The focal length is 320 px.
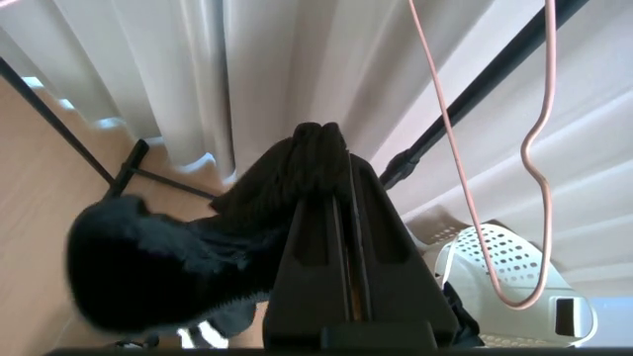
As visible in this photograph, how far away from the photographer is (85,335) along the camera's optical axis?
38.56 inches

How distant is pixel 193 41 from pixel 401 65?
49.0 centimetres

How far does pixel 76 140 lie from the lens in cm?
87.0

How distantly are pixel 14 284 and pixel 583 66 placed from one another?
1.528 m

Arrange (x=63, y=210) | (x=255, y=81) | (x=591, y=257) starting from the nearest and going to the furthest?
1. (x=255, y=81)
2. (x=591, y=257)
3. (x=63, y=210)

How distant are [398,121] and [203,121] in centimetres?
66.8

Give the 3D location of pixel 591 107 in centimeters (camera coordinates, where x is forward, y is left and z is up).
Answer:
(49.0, -42.4, 10.7)

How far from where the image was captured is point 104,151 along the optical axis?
1.229 m

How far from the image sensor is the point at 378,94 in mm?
677

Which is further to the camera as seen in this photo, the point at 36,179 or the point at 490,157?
the point at 36,179

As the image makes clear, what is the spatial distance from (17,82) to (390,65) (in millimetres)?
745

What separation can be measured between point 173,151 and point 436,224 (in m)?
0.973

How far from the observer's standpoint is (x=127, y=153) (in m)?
1.240

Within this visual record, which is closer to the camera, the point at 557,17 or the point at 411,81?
the point at 557,17

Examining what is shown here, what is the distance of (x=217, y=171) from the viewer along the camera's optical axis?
127.6 centimetres

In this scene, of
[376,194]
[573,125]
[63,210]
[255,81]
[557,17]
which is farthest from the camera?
[63,210]

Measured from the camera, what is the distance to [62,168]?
3.851 feet

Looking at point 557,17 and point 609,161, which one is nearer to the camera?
point 557,17

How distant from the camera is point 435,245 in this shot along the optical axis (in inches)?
45.32

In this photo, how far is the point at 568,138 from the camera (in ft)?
1.921

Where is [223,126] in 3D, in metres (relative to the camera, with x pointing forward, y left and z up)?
(0.891, 0.257, 0.142)

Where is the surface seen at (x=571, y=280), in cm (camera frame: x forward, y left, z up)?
(108.1, -86.7, -35.2)

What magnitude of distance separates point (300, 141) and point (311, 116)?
622 mm
